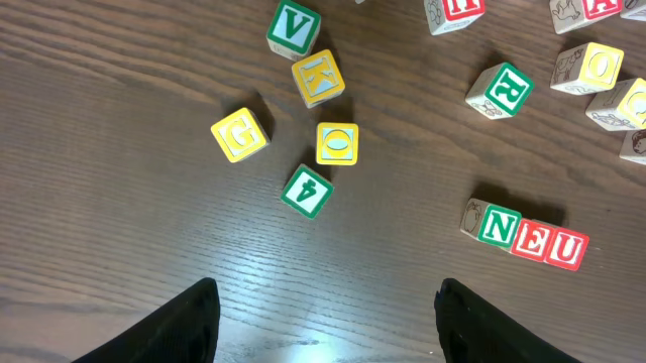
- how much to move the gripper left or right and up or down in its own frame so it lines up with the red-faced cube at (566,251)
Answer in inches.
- Right 7.6 inches, then down 3.6 inches
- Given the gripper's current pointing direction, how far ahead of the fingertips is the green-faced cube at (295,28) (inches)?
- Around 7.1 inches
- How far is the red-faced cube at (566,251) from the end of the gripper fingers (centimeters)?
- Around 25.3 centimeters
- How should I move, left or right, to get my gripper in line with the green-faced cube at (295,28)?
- Left
